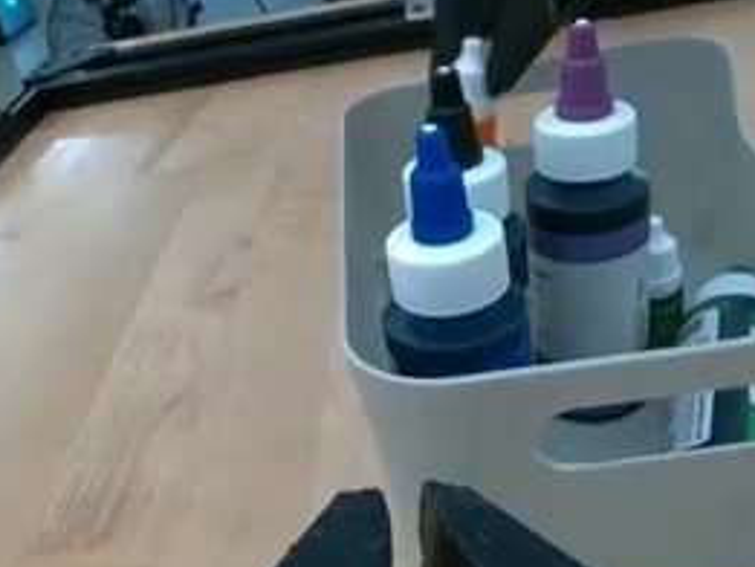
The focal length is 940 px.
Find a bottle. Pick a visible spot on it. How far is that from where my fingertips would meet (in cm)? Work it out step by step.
Where the fingertips would meet: pixel (392, 510), depth ≈ 11.0 cm
Bottle: pixel (455, 319), depth ≈ 21.4 cm
Forward = object depth − fingertip depth = 21.4 − 11.0 = 10.4 cm
Right of the fingertips ≈ 2.4 cm
Down from the fingertips ≈ -2.5 cm
Straight-line distance = √(forward² + right² + down²) = √(10.4² + 2.4² + (-2.5)²) = 11.0 cm
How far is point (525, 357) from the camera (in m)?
0.225
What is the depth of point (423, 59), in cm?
64.1
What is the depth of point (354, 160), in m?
0.340
